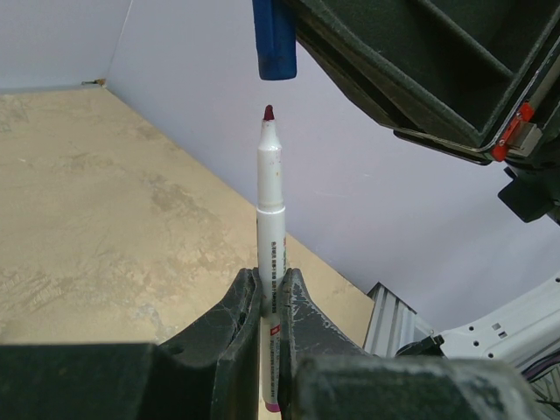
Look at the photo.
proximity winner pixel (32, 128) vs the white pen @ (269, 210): the white pen @ (269, 210)
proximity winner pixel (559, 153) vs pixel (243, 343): pixel (243, 343)
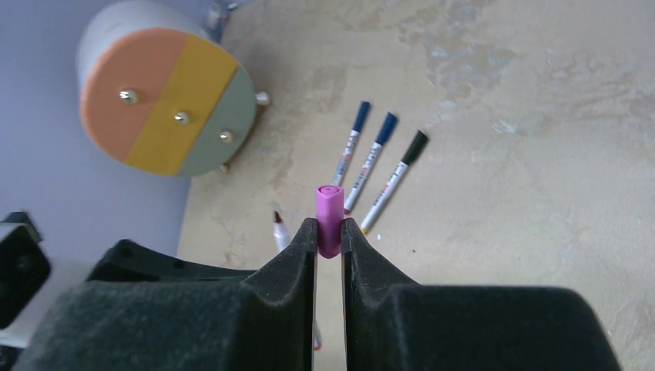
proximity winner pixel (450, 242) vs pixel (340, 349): pixel (450, 242)
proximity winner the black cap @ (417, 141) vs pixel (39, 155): the black cap @ (417, 141)
